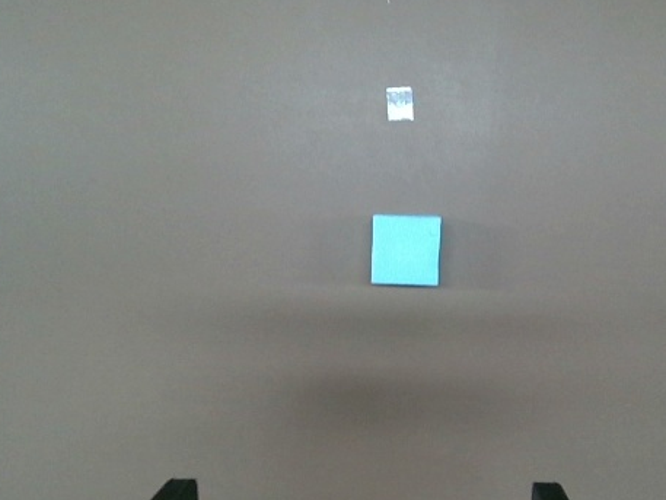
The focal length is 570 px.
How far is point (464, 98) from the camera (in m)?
0.52
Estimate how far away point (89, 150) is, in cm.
53.1
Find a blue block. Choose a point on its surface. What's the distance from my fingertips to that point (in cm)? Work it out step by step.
Where the fingertips would meet: pixel (366, 492), depth ≈ 16.4 cm
Blue block: pixel (405, 239), depth ≈ 50.2 cm
Ahead = object depth - fingertip depth = 50.2 - 16.4 = 33.8 cm
Right of the fingertips ≈ 1.3 cm
Down from the fingertips ≈ -9.7 cm
Distance = √(ahead² + right² + down²) = √(33.8² + 1.3² + (-9.7)²) = 35.2 cm
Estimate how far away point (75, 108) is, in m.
0.52
